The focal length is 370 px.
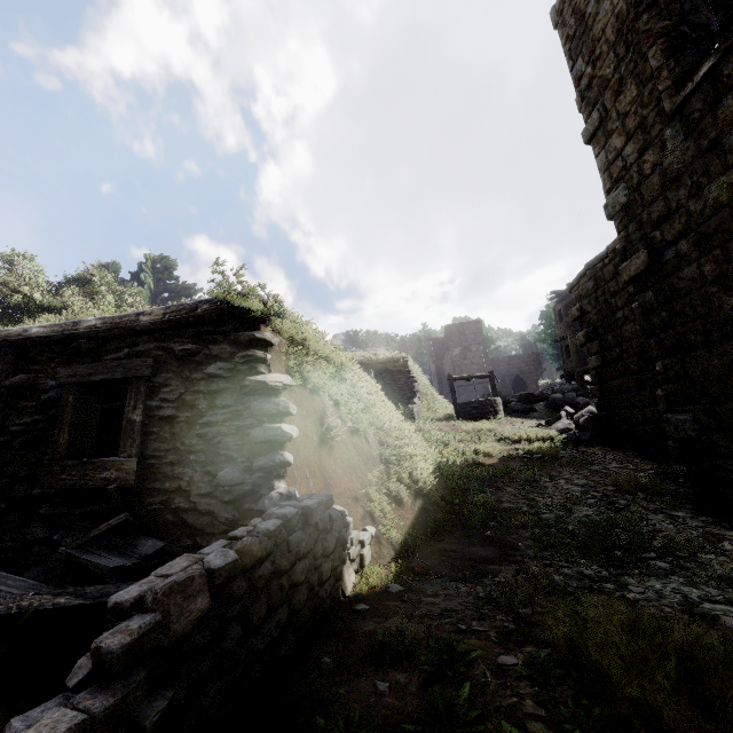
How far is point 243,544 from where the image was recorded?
6.65ft

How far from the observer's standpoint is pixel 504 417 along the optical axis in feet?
49.2

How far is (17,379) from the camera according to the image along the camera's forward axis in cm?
443

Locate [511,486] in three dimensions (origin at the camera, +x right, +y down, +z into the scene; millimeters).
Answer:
(2793, 2308, 7066)

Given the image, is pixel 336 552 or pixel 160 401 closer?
pixel 336 552

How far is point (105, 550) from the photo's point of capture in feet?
10.3

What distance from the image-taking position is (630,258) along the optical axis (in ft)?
22.2

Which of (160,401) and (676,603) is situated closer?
(676,603)

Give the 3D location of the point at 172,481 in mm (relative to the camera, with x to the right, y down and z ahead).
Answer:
(-1945, 1153, 3672)

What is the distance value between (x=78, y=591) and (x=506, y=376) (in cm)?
4275

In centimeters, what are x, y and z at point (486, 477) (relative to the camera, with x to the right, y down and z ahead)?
(243, 224, 743)

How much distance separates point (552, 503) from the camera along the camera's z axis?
619 centimetres

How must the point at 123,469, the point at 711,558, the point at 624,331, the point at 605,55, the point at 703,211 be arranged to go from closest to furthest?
the point at 123,469 → the point at 711,558 → the point at 703,211 → the point at 605,55 → the point at 624,331

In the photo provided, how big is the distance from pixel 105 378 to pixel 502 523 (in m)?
5.45

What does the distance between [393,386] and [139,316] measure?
47.6 ft

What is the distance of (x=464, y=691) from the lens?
6.35ft

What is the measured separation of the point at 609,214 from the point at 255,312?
7131 mm

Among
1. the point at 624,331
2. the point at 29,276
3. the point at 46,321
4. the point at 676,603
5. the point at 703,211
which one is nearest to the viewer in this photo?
the point at 676,603

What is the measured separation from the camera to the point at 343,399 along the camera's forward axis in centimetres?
545

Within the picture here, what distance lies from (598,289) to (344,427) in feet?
29.9

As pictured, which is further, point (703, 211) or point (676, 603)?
point (703, 211)

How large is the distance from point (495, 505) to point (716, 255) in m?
4.73

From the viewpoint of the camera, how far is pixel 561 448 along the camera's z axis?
952 centimetres
